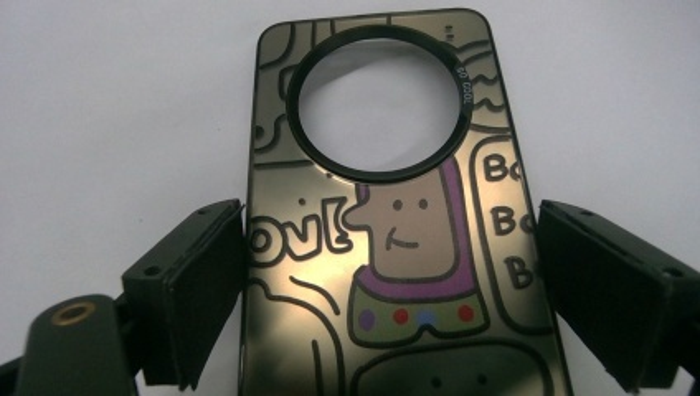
Distance, pixel <342, 116> to the cartoon-printed phone case seen at <388, 240> in cm? Roughly is fine.
Answer: Approximately 5 centimetres
What distance separates the cartoon-printed phone case seen at <388, 240> from the camera in cm? Roughly is fine.
Answer: Approximately 9 centimetres
So how far away from us is pixel <342, 116> in this picture in cm? Roughly is fine.
Answer: Approximately 12 centimetres
Farther one, pixel <439, 142> or pixel <279, 353>?
Answer: Pixel <439, 142>
For this image, determine the depth of pixel <218, 60>. Use cm. Roughly is fine.
Answer: Approximately 13 centimetres
